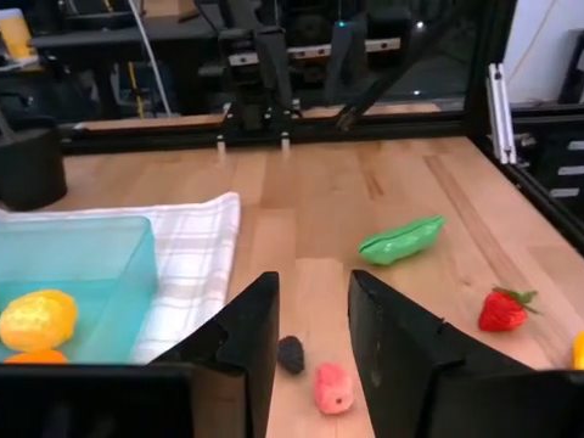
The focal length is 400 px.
Q: In three-dimensional space, how far apart are the spot at pixel (548, 225) and the spot at pixel (273, 187) in m? Answer in JSON.
A: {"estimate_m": 0.326}
Q: In this picture, how far from the camera is the spot at pixel (451, 194) in m? Answer in JSON.
A: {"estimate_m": 0.503}
Q: What's the camera's distance to the spot at pixel (343, 63) in m? Answer in JSON.
A: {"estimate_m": 0.377}
Q: Find how much deeper the spot at pixel (44, 102) is than the spot at pixel (273, 187) in this image. I need it in m. Answer in JSON.
A: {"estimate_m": 2.596}
Q: distance camera the spot at pixel (33, 403)
I need it in m. Answer in JSON.
A: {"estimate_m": 0.034}
Q: What is the depth value of the spot at pixel (321, 242) in m? Answer in JSON.
A: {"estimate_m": 0.428}
Q: The spot at pixel (548, 225) — depth in m? Answer in JSON.
A: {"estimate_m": 0.439}
